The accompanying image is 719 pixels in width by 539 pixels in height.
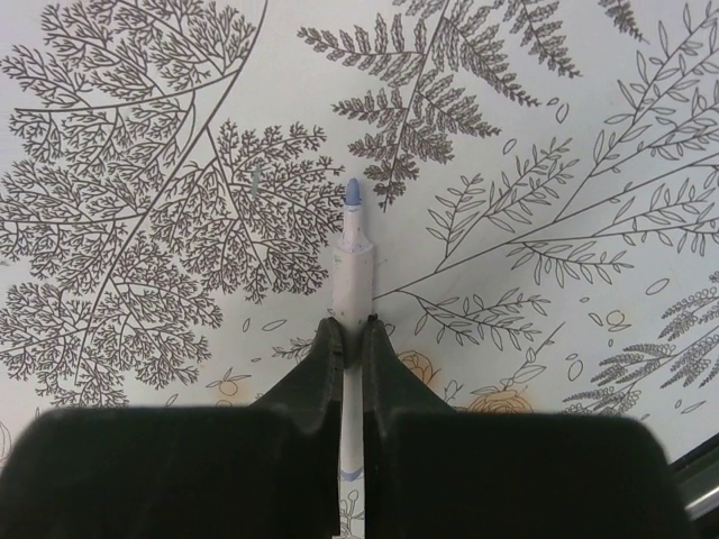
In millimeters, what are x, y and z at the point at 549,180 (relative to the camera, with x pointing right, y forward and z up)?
(58, 133, 29)

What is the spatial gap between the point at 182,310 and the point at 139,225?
32mm

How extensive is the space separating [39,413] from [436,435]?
191 millimetres

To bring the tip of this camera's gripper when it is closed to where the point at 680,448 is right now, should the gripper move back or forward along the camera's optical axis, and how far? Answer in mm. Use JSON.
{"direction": "forward", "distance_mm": 23}

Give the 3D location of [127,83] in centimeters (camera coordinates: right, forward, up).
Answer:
(-6.6, 12.4, 5.4)

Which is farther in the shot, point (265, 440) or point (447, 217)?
point (447, 217)

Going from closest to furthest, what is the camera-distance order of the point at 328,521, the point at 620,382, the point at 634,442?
the point at 634,442, the point at 328,521, the point at 620,382

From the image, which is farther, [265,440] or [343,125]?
[343,125]

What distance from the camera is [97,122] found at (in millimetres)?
128

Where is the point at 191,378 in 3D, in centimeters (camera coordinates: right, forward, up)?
(-6.2, 16.2, -3.8)

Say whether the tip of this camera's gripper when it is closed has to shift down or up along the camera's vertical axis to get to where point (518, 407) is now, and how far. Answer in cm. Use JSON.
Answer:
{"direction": "down", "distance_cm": 3.1}

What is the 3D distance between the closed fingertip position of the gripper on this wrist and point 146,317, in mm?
73

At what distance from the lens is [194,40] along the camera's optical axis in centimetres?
11.9

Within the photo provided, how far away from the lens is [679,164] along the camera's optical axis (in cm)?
13.1

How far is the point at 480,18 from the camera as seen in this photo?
0.12 metres

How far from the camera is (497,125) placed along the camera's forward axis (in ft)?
0.42

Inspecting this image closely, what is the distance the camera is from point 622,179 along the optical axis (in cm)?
13.3

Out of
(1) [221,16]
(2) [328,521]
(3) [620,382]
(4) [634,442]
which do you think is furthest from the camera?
(3) [620,382]

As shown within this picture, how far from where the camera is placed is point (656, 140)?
5.05 inches

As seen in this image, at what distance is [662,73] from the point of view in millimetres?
121

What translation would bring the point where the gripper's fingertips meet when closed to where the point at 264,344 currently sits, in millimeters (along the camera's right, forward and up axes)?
(-32, 6, -5)

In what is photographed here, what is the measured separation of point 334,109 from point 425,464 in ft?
0.37

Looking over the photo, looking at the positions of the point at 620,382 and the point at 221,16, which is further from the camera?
the point at 620,382

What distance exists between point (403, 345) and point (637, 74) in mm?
107

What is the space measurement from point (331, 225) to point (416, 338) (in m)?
0.05

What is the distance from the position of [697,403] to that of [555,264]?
3.32 inches

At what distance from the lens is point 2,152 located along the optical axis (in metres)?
0.13
